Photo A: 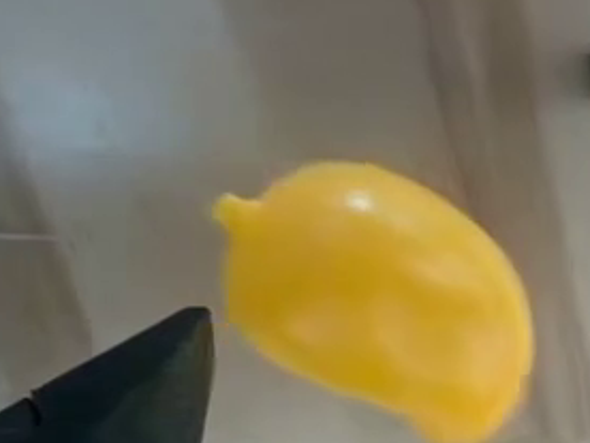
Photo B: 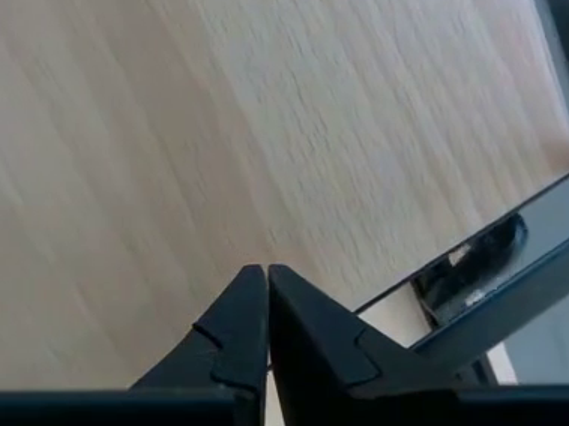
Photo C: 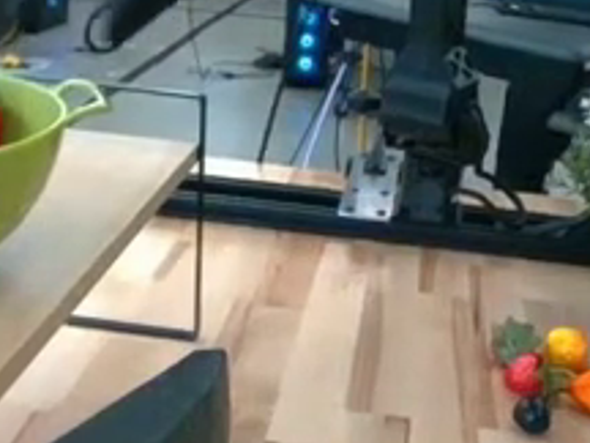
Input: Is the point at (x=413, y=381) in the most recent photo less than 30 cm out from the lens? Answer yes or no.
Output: No
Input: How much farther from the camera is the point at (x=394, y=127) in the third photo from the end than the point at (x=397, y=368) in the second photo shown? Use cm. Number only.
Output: 7.2
